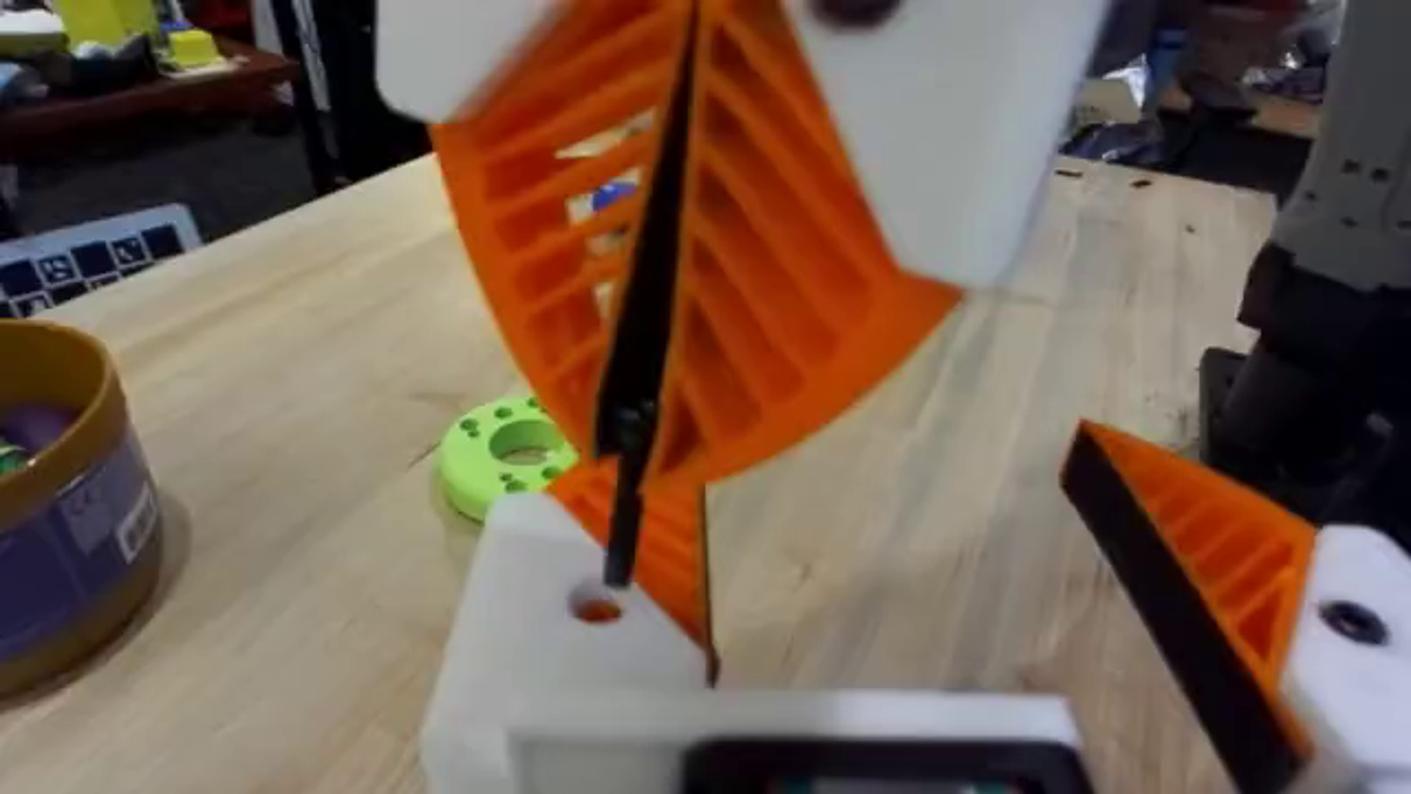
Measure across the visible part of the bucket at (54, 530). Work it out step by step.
Physical span ≈ 13.3 cm
Opposite edges: (82, 334), (82, 660)
Span in the image = 660 - 334 = 326 px
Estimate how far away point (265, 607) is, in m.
0.347
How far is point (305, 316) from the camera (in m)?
0.540
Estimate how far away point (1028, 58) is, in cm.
8.9
